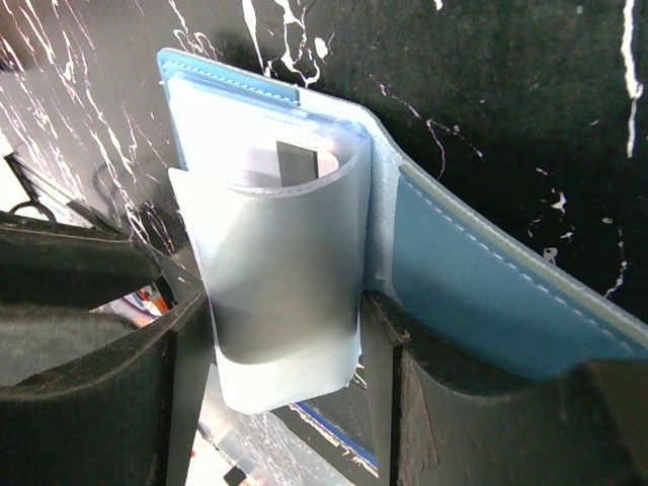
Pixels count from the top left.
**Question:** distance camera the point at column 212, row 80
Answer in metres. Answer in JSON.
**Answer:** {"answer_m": 0.133}

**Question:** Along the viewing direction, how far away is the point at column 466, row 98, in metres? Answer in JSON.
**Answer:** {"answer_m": 0.091}

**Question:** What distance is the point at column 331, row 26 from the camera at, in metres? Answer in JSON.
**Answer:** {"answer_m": 0.105}

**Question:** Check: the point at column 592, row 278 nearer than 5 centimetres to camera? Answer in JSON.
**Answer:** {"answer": false}

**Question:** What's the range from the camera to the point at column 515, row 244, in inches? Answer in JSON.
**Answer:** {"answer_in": 3.5}

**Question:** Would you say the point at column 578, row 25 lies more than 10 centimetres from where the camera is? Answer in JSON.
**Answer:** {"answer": false}

